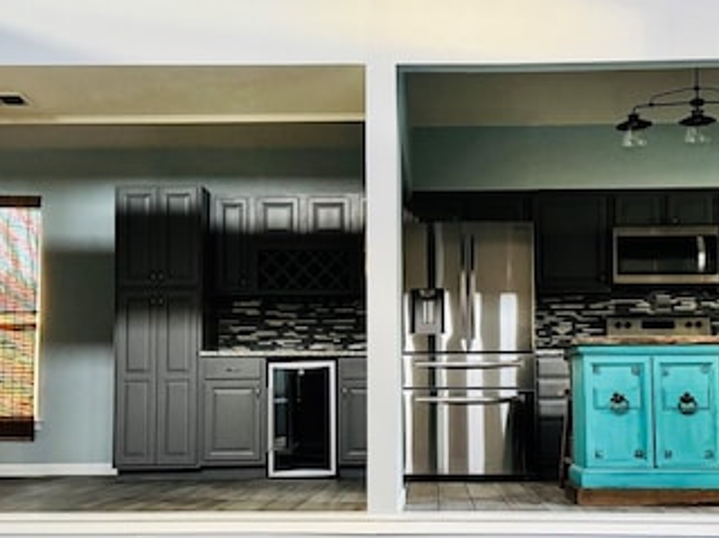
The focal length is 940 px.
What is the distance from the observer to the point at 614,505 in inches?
185

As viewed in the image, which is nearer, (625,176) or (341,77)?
(341,77)

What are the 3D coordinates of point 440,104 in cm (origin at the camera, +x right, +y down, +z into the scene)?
(63, -125, 724)

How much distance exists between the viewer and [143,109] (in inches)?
206

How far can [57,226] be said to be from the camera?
25.0 feet

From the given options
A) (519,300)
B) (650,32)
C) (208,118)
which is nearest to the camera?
(650,32)

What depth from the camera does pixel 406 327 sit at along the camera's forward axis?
6592mm

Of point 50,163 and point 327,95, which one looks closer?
point 327,95

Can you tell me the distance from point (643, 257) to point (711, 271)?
53 centimetres

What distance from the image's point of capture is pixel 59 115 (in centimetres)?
537

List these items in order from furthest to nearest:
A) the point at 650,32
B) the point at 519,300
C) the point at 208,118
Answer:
the point at 519,300 > the point at 208,118 > the point at 650,32

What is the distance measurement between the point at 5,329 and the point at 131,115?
2896 millimetres

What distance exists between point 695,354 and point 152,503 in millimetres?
3072

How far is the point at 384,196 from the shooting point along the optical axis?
4.34 metres

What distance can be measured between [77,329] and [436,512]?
4133 millimetres

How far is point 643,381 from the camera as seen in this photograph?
4.79 metres

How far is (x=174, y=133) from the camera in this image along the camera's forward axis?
7.68 metres

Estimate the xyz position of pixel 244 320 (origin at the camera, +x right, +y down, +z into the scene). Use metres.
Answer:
(-0.94, 0.43, 7.75)

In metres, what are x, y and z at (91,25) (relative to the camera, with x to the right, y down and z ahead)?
(-1.24, -1.13, 4.52)

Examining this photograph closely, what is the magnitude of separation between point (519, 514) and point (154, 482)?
11.0ft

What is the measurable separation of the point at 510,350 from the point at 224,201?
8.43ft

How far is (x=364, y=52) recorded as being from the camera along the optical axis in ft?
14.5

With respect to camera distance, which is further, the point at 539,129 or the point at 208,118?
the point at 539,129
